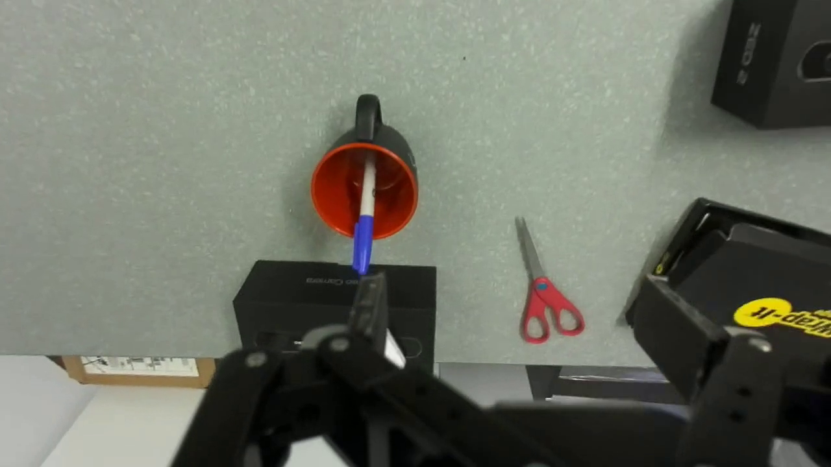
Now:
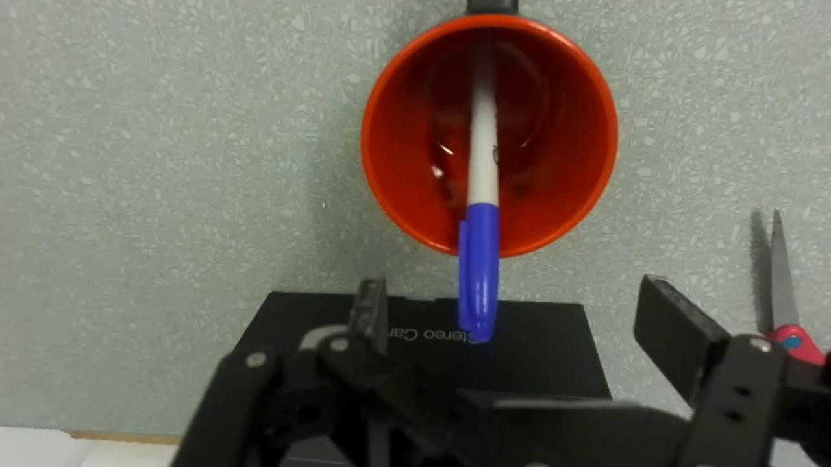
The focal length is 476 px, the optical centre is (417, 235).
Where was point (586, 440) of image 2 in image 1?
on the gripper
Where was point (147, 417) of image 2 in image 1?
[168, 345]
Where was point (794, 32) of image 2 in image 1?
[518, 135]
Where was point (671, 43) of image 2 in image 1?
[464, 137]
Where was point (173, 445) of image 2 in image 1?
[164, 386]
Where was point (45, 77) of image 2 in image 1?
[131, 137]
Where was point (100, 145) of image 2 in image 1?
[159, 174]
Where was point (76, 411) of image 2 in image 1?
[118, 342]
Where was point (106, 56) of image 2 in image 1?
[169, 127]
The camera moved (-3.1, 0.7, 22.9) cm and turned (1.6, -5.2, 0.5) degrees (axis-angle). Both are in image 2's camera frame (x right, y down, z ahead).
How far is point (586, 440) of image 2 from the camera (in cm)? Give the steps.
In image 1: it moves with the camera, so can't triangulate
Estimated depth ≈ 8.7 cm
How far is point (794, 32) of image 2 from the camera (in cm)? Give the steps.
In image 1: (518, 135)
Lens distortion: small
Without the rotation = (518, 135) rotated by (-1.6, 5.2, -0.5) degrees = (563, 146)
Parallax in x = 563 - 794 = -231 px
Pixels from centre = 563 - 417 = 146 px
Depth = (focal length · move right - pixels from centre · move ahead) / parallax = (476 · (-3.1) - 146 · 22.9) / (-231) = (-1475.6 - 3343.4) / (-231) = -4819 / (-231) = 20.9 cm
